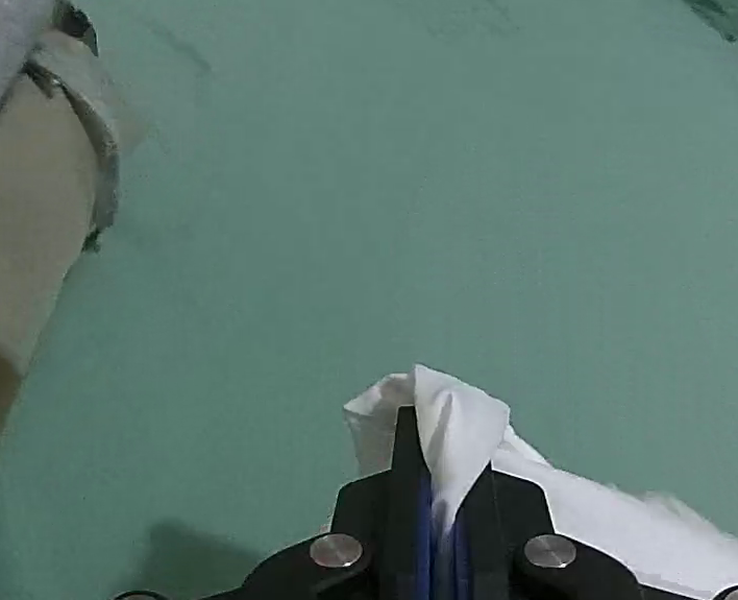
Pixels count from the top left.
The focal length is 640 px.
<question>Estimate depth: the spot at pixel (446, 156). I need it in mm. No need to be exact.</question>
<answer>392</answer>
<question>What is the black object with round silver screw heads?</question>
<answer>It is the robot's gripper.</answer>
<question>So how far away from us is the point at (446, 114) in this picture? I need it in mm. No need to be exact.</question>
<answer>415</answer>
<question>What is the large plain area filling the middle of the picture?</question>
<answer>It is a flat green surface.</answer>
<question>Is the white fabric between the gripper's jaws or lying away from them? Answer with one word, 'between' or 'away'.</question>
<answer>Between</answer>
